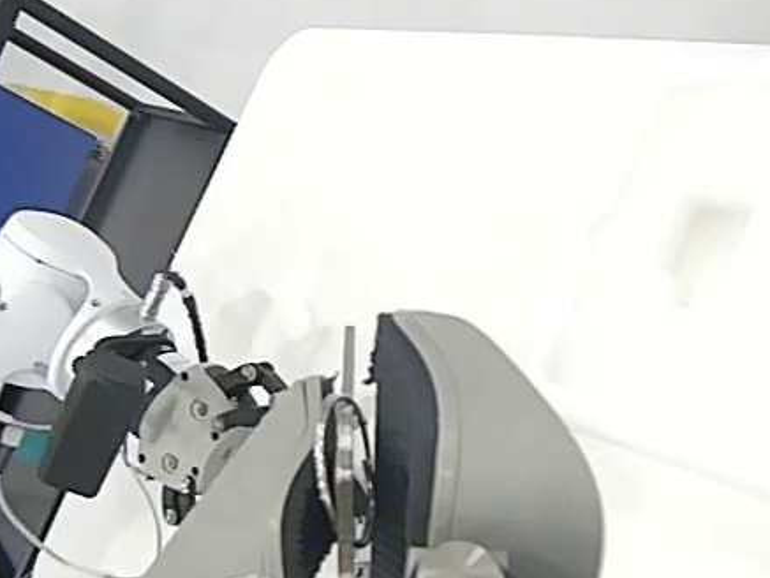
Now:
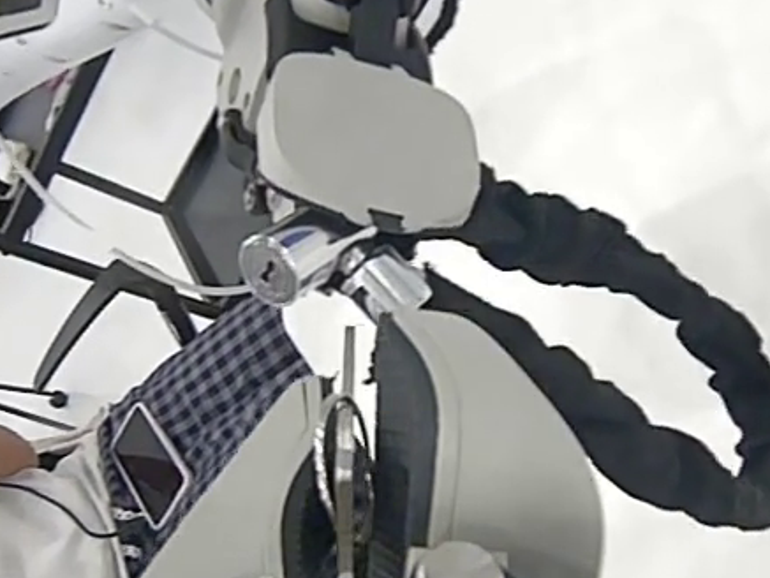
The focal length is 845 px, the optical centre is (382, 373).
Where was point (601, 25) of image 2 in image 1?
[268, 308]
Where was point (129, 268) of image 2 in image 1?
out of view
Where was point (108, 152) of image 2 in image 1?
out of view
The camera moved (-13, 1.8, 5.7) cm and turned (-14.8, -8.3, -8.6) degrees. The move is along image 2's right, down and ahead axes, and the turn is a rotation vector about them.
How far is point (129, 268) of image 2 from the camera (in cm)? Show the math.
Match in image 1: out of view, so can't triangulate
Depth by eye ≈ 108.1 cm
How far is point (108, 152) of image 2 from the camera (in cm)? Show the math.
Match in image 1: out of view, so can't triangulate
Depth by eye ≈ 280.2 cm
